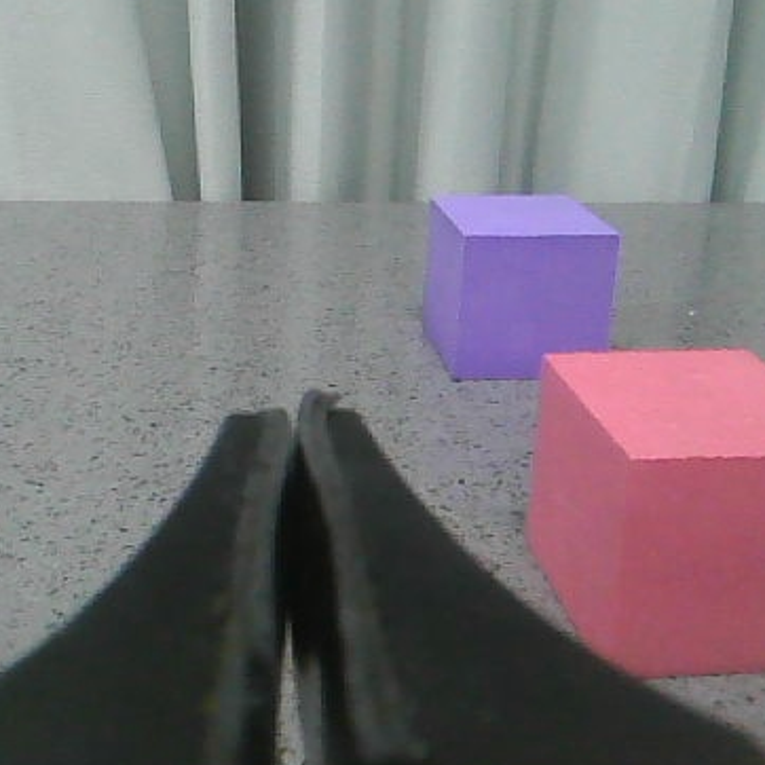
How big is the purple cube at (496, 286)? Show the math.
True span ≈ 8.0 cm
Endpoints: (425, 286), (613, 286)
Apparent span = 613 - 425 = 188 px
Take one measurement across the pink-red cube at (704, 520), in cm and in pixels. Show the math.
True span ≈ 8.2 cm
Endpoints: (704, 351), (704, 673)
Apparent span = 673 - 351 = 322 px
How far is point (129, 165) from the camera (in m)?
0.66
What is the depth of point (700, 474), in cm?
23.4
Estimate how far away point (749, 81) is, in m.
0.68
